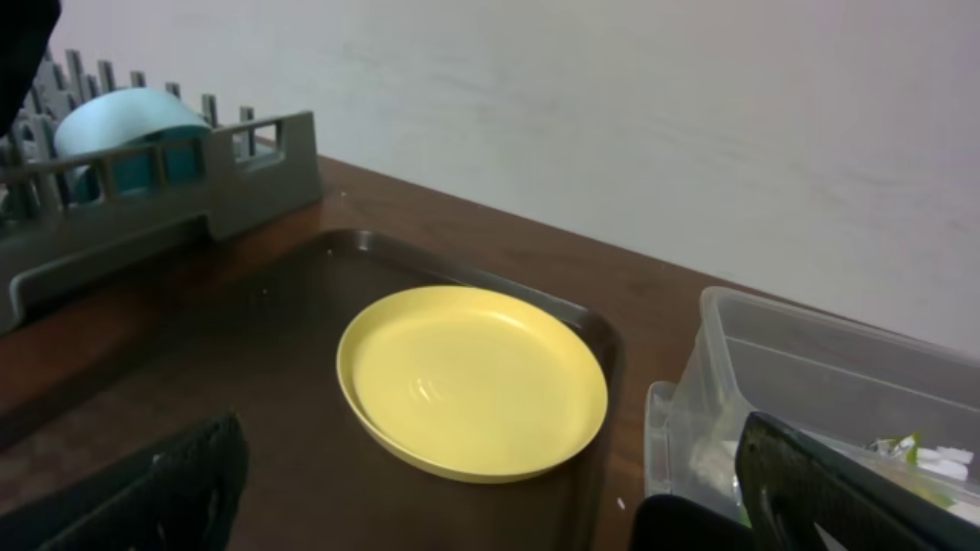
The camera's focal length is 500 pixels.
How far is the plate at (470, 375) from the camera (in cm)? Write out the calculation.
Physical span ≈ 18.0 cm
Edges: (339, 352), (602, 417)
Span in pixels = sqrt((602 - 339)^2 + (417 - 352)^2) = 271 px
Distance from the camera = focal length * physical span / span in pixels = 500 * 18.0 / 271 = 33.2 cm
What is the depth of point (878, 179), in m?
0.492
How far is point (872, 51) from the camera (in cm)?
45.3
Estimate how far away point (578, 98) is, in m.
0.554
